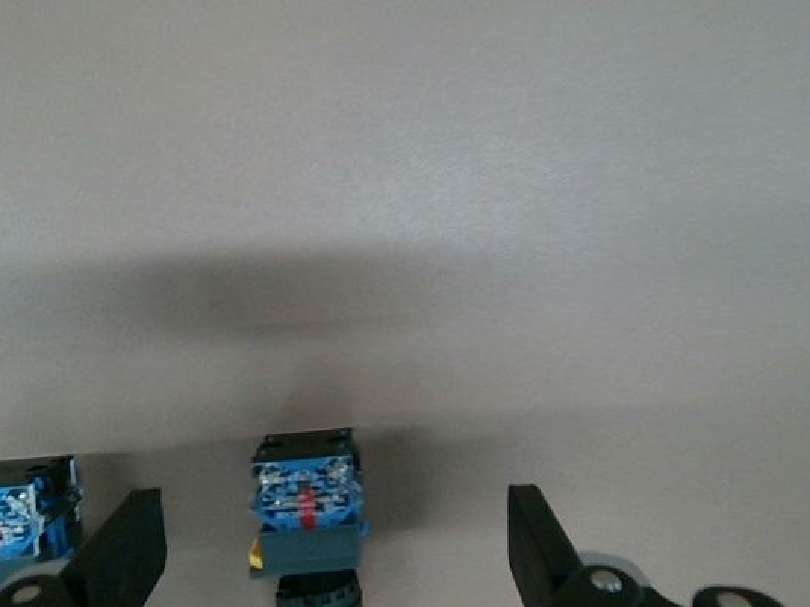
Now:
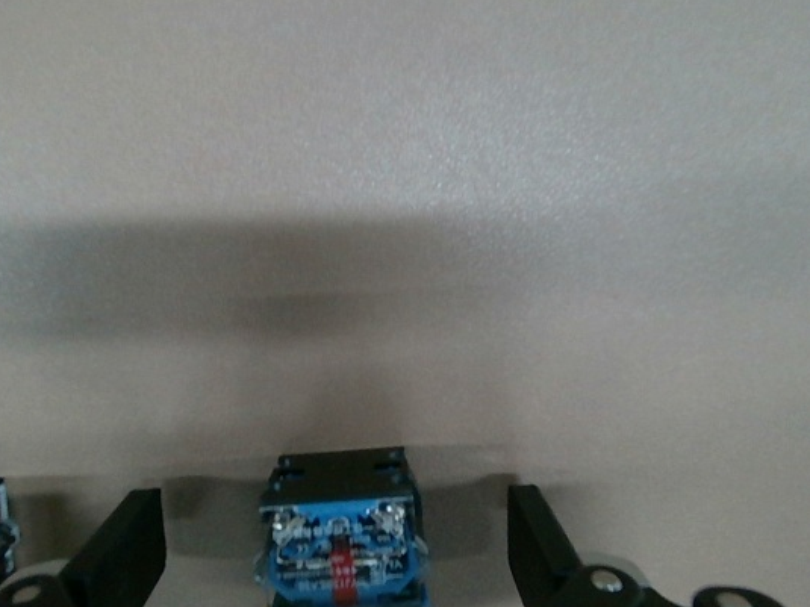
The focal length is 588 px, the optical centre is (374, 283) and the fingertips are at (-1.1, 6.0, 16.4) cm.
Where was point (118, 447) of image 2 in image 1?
[155, 429]
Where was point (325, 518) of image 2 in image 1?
[294, 470]
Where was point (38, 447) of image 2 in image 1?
[98, 431]
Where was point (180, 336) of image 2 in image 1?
[196, 354]
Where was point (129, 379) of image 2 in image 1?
[161, 382]
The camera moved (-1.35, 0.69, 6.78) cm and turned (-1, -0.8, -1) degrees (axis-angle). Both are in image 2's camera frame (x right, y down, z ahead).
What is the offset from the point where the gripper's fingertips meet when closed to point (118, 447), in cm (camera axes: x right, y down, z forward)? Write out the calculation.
Same point in image 1: (155, 429)
Lens distortion: small
Without the rotation = (155, 429) rotated by (1, 0.8, 1) degrees = (163, 414)
Shift in x = 163 - 118 = 45 px
Pixels from centre = 163 - 374 = -211 px
Depth = (focal length * move right - pixels from centre * move ahead) / shift = (588 * (-1.35) - (-211) * 6.78) / 45 = (-793.8 - (-1430.58)) / 45 = 636.78 / 45 = 14.2 cm
Right of the camera = (x - centre x) * depth / focal length = (118 - 374) * 14.2 / 588 = -6.2 cm
Down from the camera = (y - centre y) * depth / focal length = (447 - 283) * 14.2 / 588 = 4.0 cm
From the fingertips = (right, down, depth) - fingertips = (-6.2, 4.0, 14.2) - (-1.1, 6.0, 16.4) = (-5.1, -2.0, -2.2) cm
Would closing now pinch that exact spot? no
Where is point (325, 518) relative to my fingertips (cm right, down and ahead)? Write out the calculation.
Same point in image 1: (294, 470)
Lens distortion: small
Without the rotation = (294, 470) rotated by (1, 0.8, 1) degrees = (300, 457)
Shift in y = 457 - 518 = -61 px
Pixels from centre = 457 - 283 = 174 px
Depth = (focal length * move down - pixels from centre * move ahead) / shift = (588 * 0.69 - 174 * 6.78) / (-61) = (405.72 - 1179.72) / (-61) = -774 / (-61) = 12.7 cm
Right of the camera = (x - centre x) * depth / focal length = (325 - 374) * 12.7 / 588 = -1.1 cm
Down from the camera = (y - centre y) * depth / focal length = (518 - 283) * 12.7 / 588 = 5.1 cm
From the fingertips = (right, down, depth) - fingertips = (-1.1, 5.1, 12.7) - (-1.1, 6.0, 16.4) = (0.0, -0.9, -3.7) cm
Would closing now pinch that exact spot? maybe
